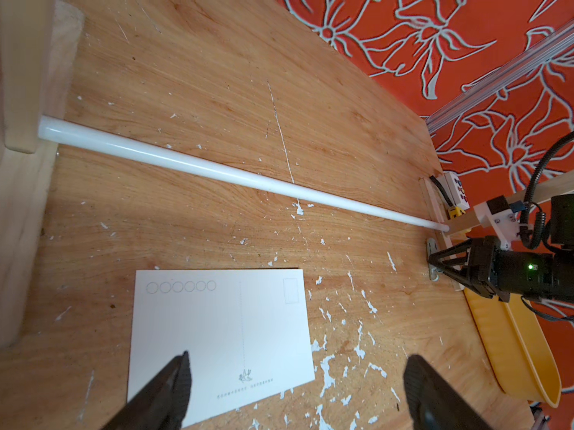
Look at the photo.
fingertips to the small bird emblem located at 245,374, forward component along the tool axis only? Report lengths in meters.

About 0.06 m, forward only.

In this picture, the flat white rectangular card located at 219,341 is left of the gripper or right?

I'd say left.

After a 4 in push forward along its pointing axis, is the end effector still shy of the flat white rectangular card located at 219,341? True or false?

False.

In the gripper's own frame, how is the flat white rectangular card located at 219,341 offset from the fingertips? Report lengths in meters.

Go 0.06 m to the left, 0.07 m down and 0.07 m forward.

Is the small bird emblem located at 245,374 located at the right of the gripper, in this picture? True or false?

False.

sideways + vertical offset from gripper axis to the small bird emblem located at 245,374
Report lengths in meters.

Aligning the claw with the small bird emblem located at 245,374 in the gripper's frame takes 0.04 m to the left and 0.10 m down.

